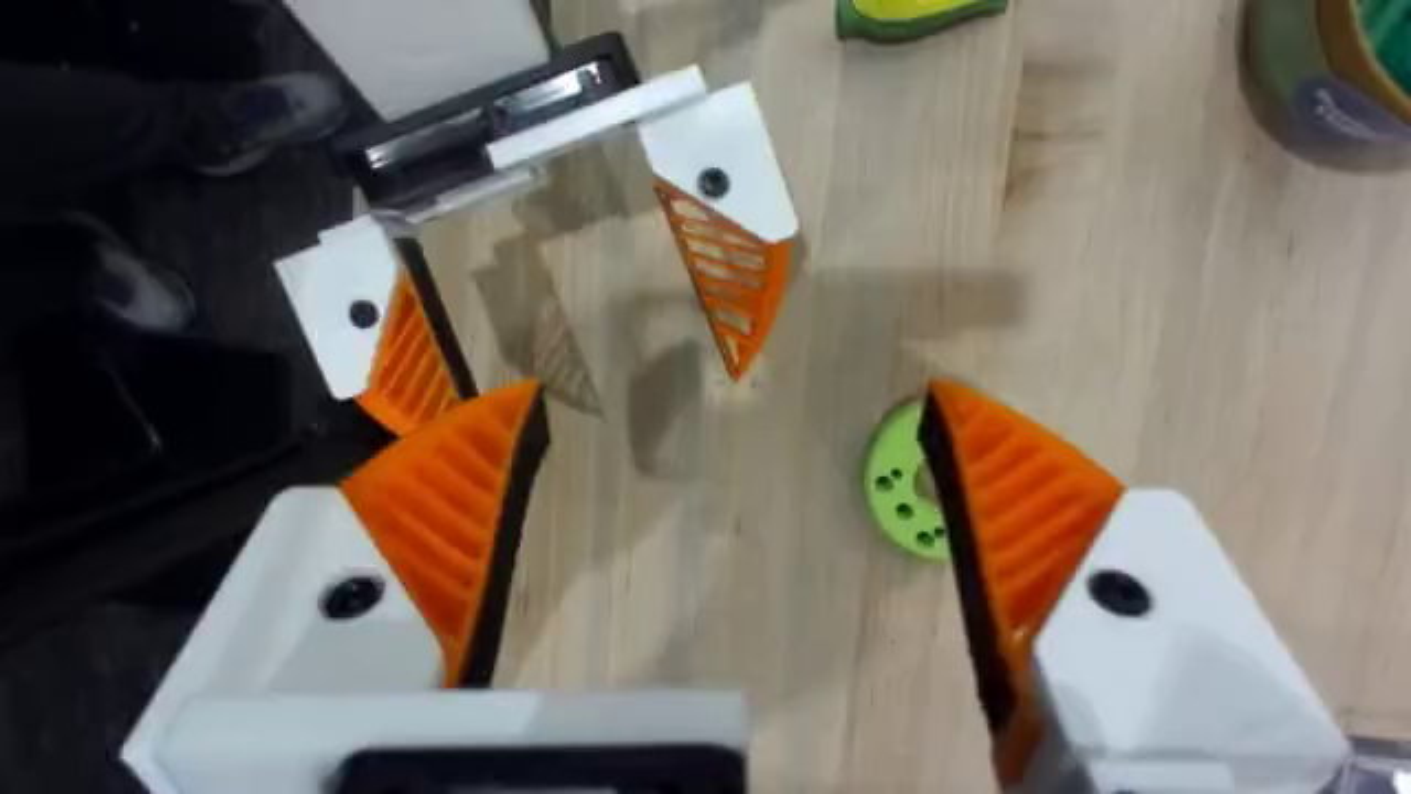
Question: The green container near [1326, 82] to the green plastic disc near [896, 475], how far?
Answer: 260 mm

